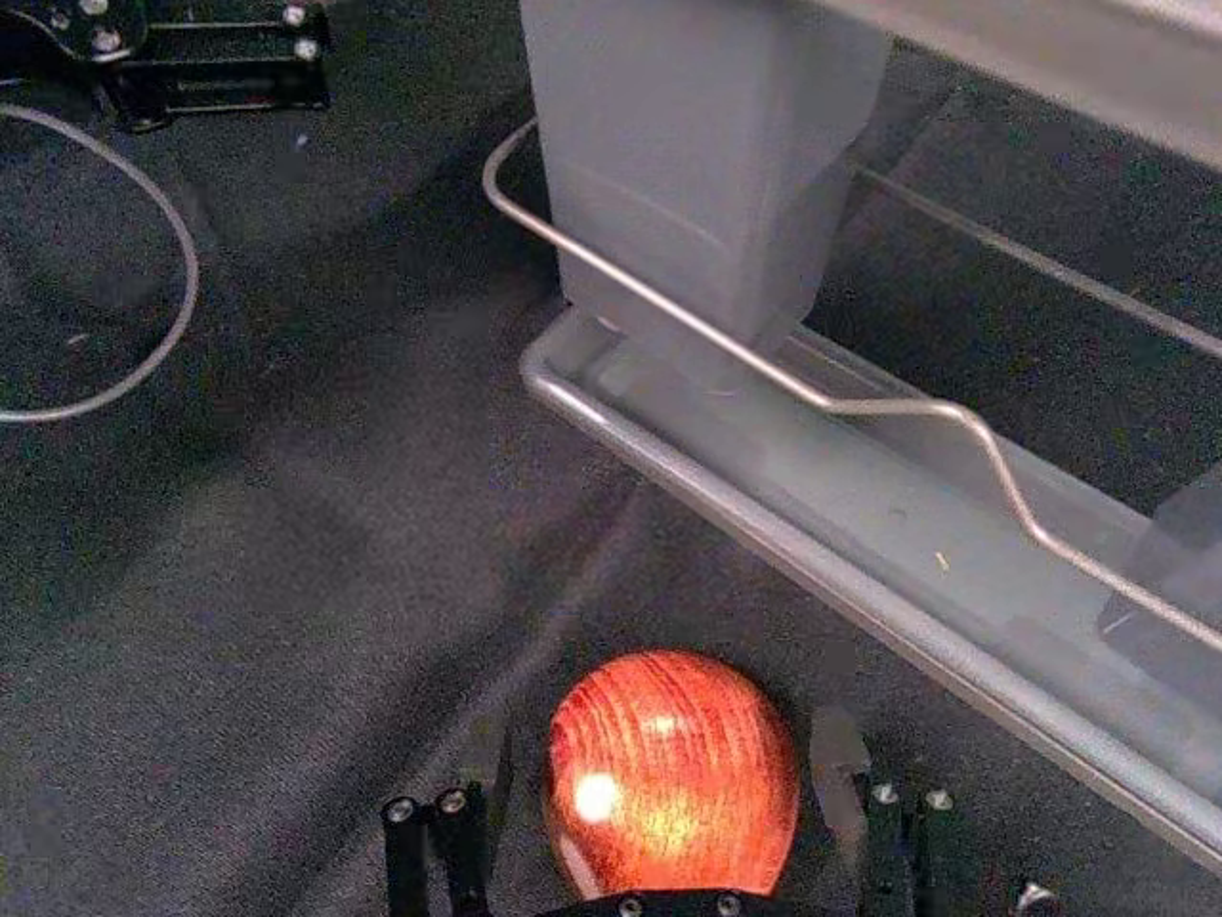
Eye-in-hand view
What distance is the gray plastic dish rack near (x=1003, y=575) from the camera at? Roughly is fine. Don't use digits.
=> two hundred nine millimetres
